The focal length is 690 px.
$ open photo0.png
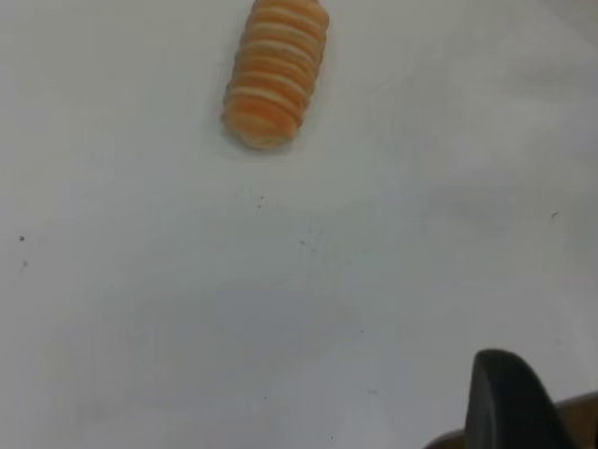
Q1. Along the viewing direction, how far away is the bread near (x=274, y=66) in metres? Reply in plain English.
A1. I'd say 0.502 m.

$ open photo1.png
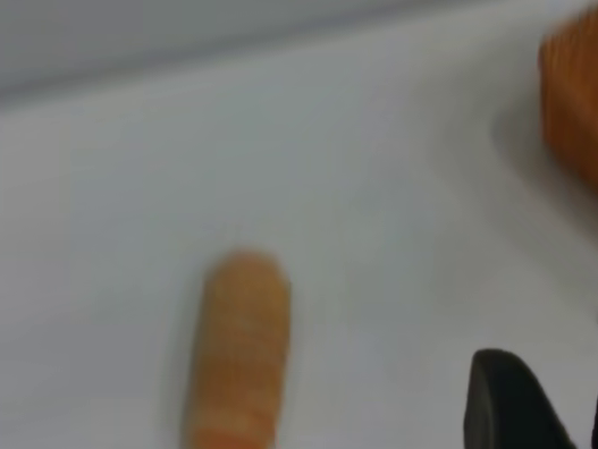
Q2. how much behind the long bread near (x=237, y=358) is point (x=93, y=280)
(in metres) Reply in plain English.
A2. 0.069 m behind.

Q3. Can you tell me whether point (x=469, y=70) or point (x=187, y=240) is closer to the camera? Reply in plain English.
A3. Point (x=187, y=240), by the look of it.

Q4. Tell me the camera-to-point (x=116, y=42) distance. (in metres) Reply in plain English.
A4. It's roughly 0.609 m from the lens.

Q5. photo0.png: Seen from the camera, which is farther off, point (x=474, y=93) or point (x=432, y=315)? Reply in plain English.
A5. I'd go with point (x=474, y=93).

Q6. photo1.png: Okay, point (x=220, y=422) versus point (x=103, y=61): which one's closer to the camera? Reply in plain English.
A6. That would be point (x=220, y=422).

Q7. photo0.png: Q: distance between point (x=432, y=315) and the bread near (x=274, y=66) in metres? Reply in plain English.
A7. The distance is about 0.209 m.

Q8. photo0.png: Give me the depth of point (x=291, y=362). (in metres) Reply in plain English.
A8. Roughly 0.435 m from the viewpoint.

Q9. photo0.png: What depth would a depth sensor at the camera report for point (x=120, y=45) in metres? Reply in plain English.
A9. The depth is 0.565 m.

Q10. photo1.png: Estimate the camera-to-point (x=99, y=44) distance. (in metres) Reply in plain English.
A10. Looks like 0.604 m.

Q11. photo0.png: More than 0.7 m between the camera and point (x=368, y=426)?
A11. no

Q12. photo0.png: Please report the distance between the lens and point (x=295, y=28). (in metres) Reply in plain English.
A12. Somewhere near 0.528 m.

